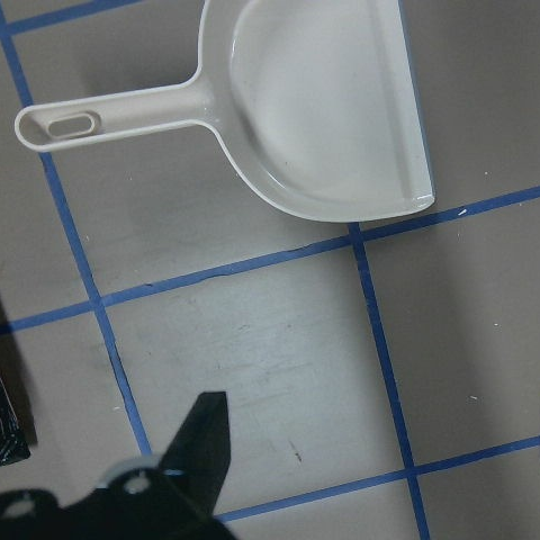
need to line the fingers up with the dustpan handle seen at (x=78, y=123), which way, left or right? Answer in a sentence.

Pretty sure it's left.

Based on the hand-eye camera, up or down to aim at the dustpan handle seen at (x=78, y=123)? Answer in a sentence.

Move the hand up.

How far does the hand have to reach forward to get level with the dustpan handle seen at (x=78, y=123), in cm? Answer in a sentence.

It's 21.8 cm.

